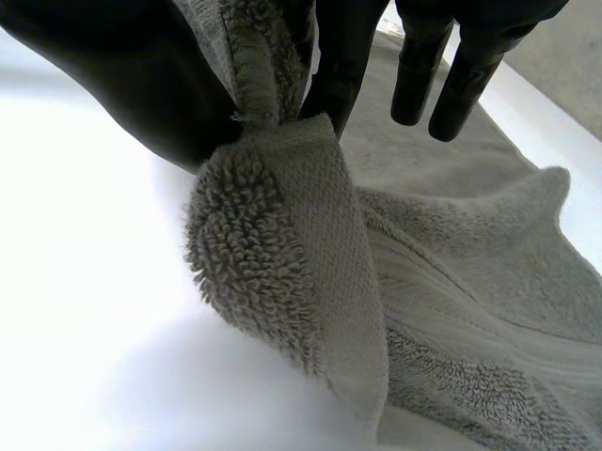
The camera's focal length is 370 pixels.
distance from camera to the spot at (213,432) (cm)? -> 18.0
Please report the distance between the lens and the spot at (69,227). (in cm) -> 23.2
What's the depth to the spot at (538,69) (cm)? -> 72.1
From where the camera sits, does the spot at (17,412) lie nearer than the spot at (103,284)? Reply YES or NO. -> YES
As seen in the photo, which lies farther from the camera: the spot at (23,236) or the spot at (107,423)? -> spot at (23,236)
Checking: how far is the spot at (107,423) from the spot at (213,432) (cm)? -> 5.1
